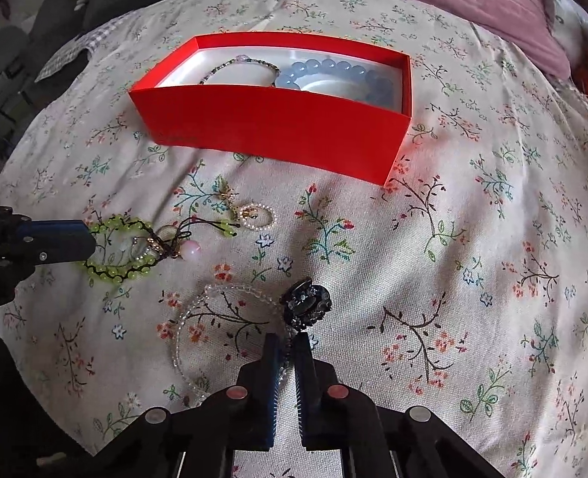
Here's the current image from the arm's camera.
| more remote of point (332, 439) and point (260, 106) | point (260, 106) |
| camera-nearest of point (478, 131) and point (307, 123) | point (307, 123) |
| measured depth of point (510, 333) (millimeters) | 112 |
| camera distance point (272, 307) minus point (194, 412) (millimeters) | 69 |
